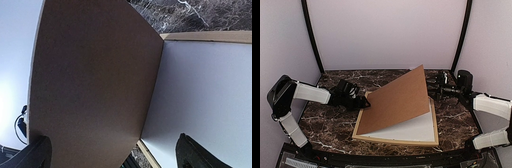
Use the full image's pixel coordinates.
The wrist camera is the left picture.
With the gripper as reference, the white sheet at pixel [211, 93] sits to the right.
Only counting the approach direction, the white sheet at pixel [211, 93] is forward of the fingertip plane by 14.2 centimetres.
